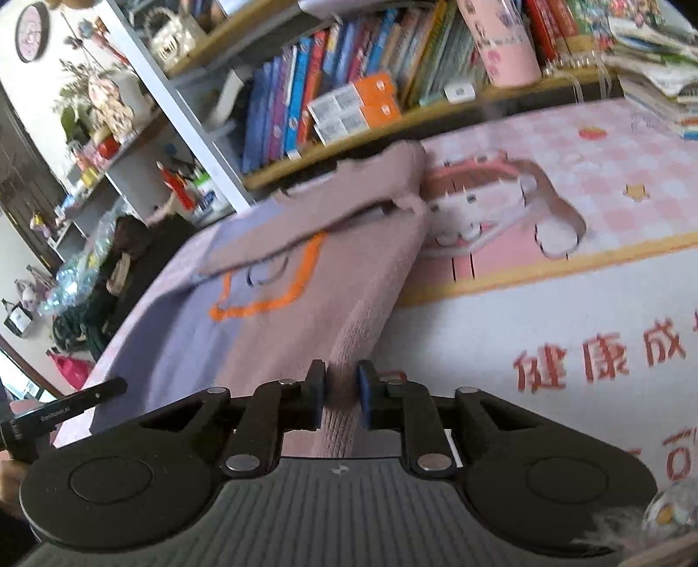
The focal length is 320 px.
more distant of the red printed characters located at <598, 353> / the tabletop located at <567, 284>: the tabletop
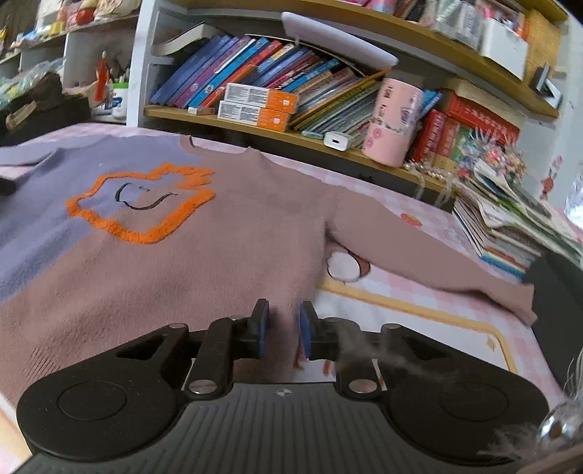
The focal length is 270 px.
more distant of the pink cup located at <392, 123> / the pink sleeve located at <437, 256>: the pink cup
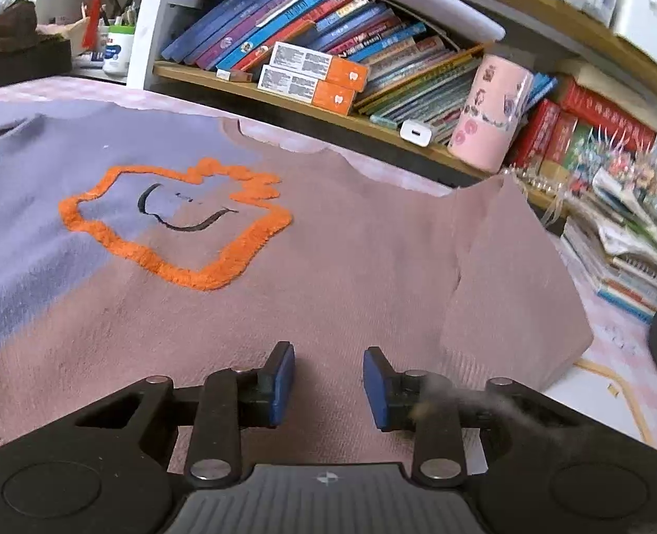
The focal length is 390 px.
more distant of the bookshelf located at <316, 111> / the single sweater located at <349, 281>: the bookshelf
